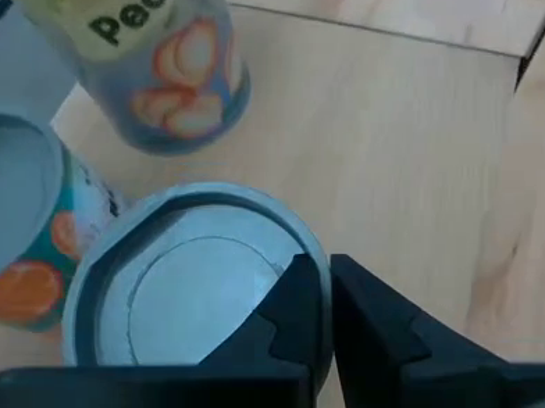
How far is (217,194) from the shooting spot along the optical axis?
0.110 meters

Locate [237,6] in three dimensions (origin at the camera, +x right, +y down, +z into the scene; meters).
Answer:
(-0.017, -0.095, 0.213)

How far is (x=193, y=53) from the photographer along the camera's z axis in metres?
0.154

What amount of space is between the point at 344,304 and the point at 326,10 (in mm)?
163

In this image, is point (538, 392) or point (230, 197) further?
point (230, 197)

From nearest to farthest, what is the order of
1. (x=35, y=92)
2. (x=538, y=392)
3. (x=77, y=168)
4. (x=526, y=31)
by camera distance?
(x=538, y=392)
(x=77, y=168)
(x=526, y=31)
(x=35, y=92)

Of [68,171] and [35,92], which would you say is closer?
[68,171]

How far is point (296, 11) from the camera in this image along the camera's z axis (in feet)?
0.683

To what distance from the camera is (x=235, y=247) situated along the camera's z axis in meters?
0.110

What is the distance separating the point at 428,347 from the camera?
0.063 m

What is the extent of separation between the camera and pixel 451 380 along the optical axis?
46 mm

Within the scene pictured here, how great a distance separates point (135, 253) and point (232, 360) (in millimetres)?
61

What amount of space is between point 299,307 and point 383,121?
11.9 centimetres

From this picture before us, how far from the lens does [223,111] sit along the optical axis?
0.589ft

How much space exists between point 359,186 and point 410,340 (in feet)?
0.353

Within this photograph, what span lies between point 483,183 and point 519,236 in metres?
0.050

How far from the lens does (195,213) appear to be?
0.373 feet

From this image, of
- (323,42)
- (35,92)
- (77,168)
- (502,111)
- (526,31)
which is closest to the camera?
(77,168)

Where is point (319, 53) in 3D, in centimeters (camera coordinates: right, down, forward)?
(2.0, -6.6, 19.5)

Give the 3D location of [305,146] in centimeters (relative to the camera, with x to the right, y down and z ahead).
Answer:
(1.3, -2.3, 17.8)

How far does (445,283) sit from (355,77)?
0.092m

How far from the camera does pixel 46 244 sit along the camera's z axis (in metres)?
0.114

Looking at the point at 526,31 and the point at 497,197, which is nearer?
the point at 497,197
